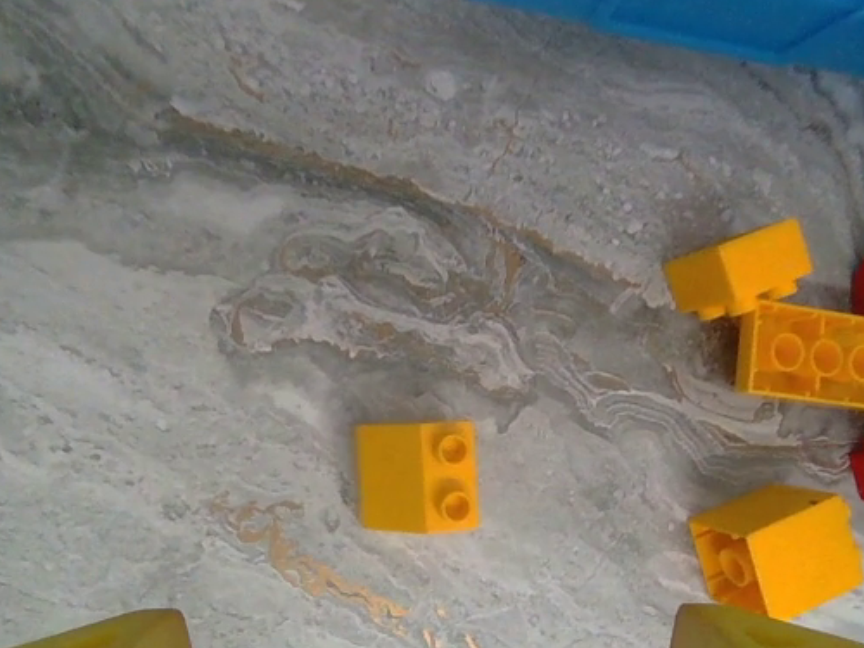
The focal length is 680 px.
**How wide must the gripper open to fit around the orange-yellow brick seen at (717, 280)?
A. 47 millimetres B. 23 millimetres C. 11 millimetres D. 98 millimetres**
B

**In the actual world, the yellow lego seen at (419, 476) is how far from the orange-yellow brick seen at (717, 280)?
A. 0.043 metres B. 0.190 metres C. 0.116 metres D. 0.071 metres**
C

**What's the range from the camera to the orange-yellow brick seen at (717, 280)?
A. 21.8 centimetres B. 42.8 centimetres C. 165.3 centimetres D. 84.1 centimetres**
A

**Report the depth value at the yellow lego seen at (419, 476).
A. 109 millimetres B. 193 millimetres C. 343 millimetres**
B

